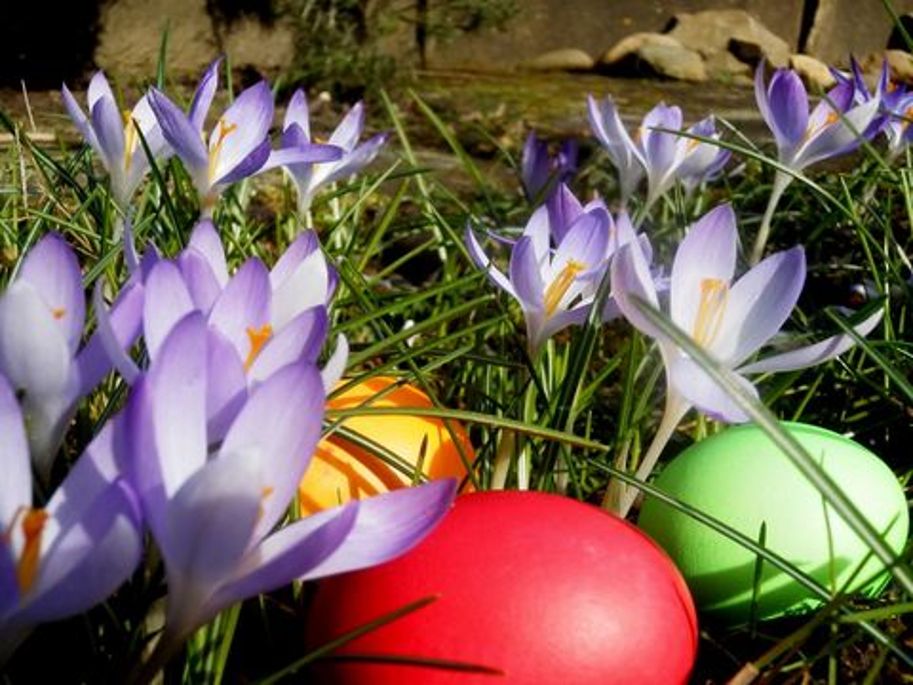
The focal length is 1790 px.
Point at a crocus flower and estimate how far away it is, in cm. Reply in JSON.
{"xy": [246, 488], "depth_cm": 24.9}
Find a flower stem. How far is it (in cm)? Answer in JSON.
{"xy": [769, 215], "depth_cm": 50.6}
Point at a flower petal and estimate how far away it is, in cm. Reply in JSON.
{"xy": [347, 537], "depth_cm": 26.4}
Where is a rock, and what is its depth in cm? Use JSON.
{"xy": [729, 35], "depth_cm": 220.3}
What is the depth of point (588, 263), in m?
0.391
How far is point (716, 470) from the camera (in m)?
0.376
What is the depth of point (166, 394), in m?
0.260
